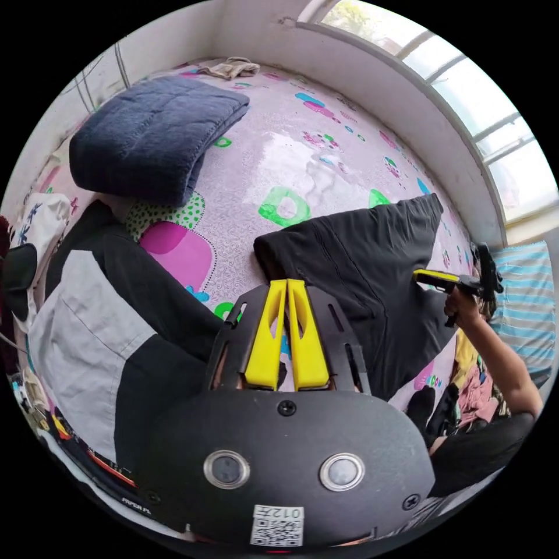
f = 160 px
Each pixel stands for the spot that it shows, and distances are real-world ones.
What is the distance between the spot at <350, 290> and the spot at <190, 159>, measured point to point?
12.5 in
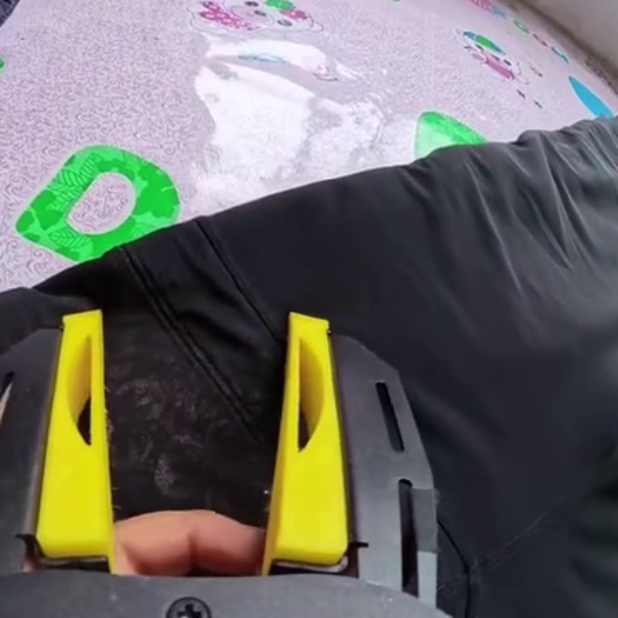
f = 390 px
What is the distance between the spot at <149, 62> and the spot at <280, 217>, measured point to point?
8.4 in
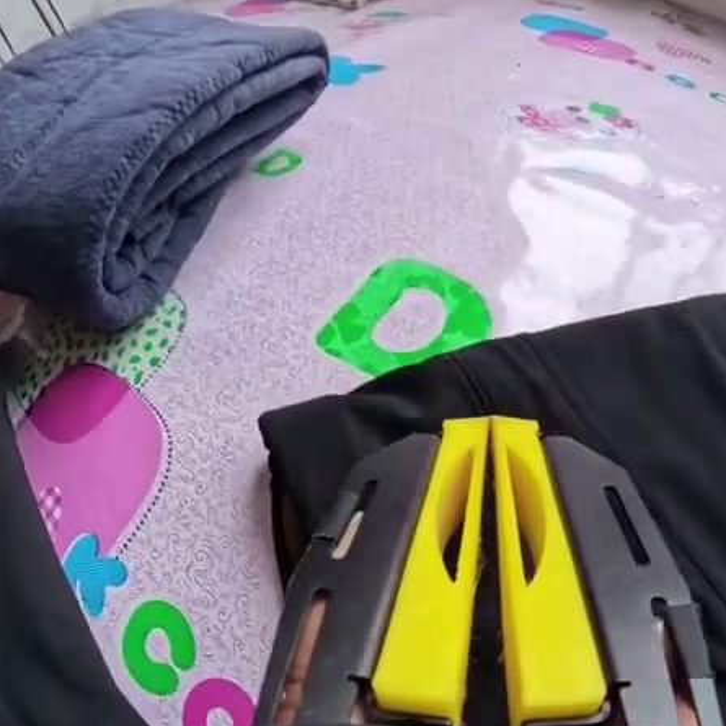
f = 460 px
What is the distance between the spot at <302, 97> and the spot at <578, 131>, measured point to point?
10.2 in
